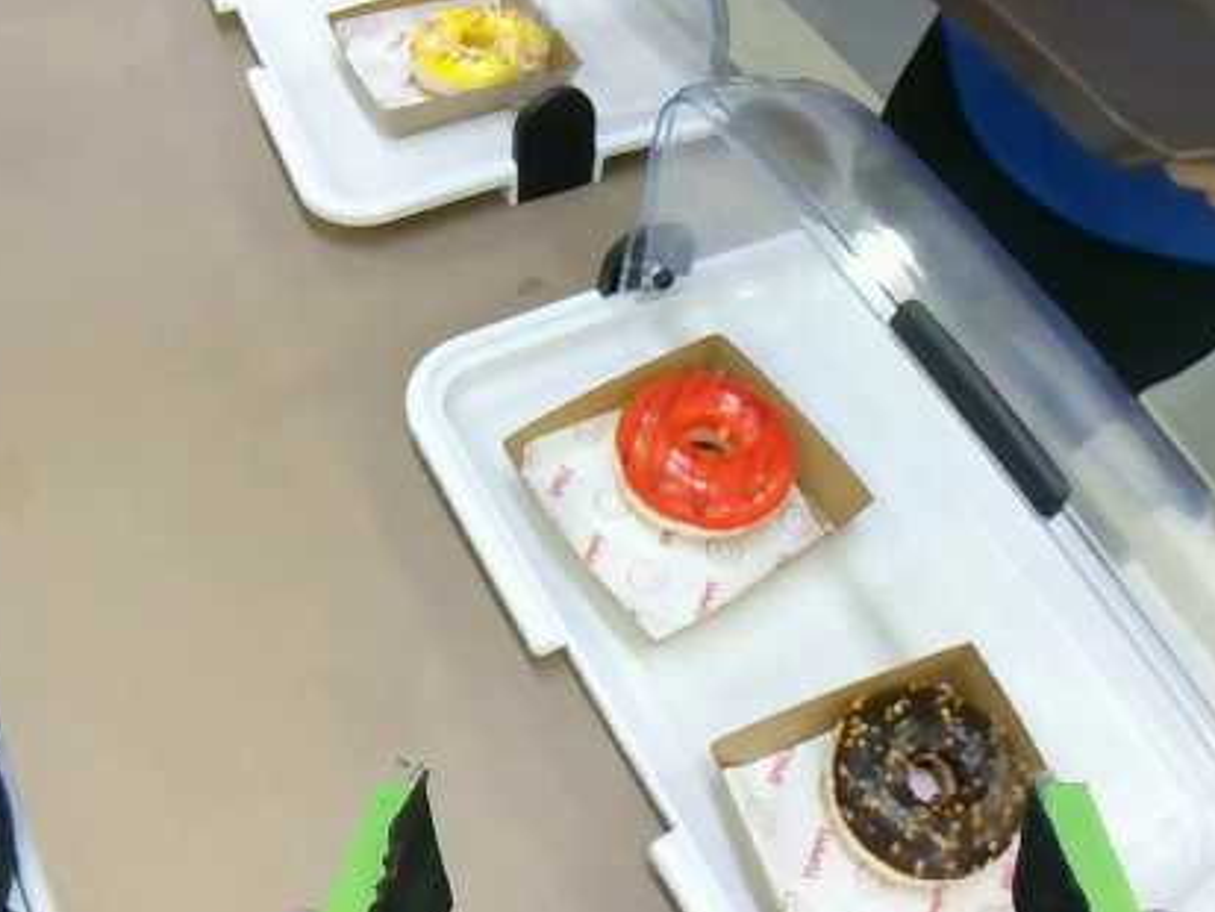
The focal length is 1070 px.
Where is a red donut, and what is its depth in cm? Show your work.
Pixel: (710, 457)
Edge pixels: (619, 453), (795, 453)
Size in pixels = 795 - 619 = 176 px
True size ~ 8.8 cm
Depth = focal length * true size / size in pixels = 1070 * 8.8 / 176 = 53.5 cm
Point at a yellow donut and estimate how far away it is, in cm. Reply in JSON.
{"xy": [466, 48], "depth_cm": 66.9}
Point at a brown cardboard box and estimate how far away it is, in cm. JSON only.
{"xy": [428, 113], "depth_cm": 64.5}
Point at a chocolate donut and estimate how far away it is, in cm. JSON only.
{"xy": [925, 784], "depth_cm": 46.1}
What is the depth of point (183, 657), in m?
0.464
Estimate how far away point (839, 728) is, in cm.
46.9
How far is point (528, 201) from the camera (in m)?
0.645
